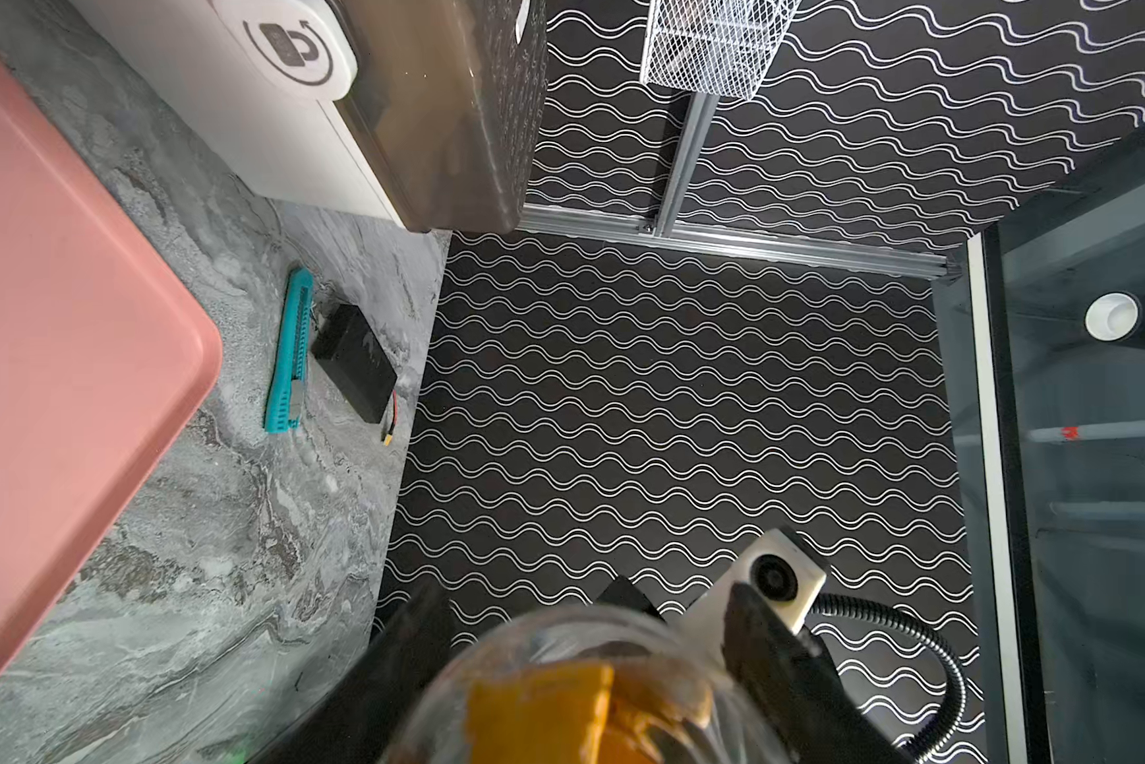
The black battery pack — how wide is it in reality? Roughly 0.069 meters.
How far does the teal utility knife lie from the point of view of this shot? About 0.404 meters.
